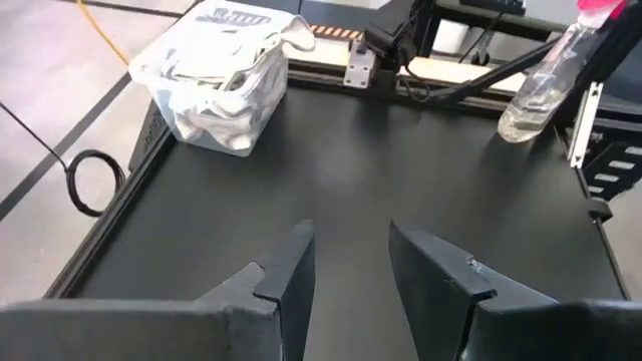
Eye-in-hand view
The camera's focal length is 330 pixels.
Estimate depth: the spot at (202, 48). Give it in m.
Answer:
Roughly 0.512 m.
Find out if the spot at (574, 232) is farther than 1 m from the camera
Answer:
No.
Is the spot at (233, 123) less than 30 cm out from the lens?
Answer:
No.
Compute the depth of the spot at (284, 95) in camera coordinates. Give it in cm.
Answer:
Roughly 67.1 cm.
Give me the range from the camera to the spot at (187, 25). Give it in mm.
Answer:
Roughly 538 mm.
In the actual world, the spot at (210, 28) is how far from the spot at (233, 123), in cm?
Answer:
Roughly 17.5 cm.
